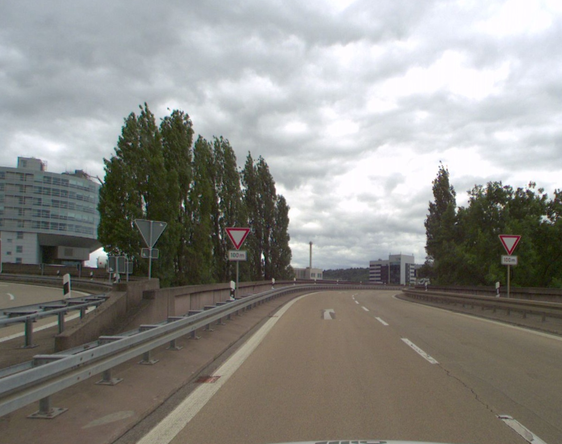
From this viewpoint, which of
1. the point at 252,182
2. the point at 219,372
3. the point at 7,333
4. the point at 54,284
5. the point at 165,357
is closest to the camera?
the point at 219,372

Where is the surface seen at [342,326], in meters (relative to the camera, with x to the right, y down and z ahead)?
(1.83, 2.99, 12.70)

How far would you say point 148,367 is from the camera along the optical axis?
6.97 meters

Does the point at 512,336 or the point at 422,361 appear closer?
the point at 422,361

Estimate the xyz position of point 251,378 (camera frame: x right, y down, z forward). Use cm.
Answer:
(-41, 226, 651)

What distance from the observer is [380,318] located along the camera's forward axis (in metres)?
15.1

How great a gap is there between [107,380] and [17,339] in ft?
13.4

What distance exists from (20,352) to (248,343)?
410cm

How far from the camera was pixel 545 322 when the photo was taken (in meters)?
12.2

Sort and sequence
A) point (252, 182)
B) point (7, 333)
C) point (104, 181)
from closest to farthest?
point (7, 333)
point (104, 181)
point (252, 182)

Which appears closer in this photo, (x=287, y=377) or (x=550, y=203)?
(x=287, y=377)

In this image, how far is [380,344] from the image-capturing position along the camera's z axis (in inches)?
367

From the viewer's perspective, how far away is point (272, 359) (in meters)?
7.97

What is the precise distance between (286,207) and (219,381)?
5545cm

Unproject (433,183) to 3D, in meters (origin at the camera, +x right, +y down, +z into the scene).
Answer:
(19.59, -4.88, 55.98)

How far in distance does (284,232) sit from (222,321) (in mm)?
47727

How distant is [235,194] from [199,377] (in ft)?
155

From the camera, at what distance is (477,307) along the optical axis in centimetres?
1977

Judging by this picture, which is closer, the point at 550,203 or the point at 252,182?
the point at 550,203

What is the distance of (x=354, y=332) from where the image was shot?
447 inches

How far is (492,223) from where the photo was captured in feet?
87.6

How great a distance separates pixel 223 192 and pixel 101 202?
17.5 meters

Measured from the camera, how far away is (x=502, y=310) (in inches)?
678
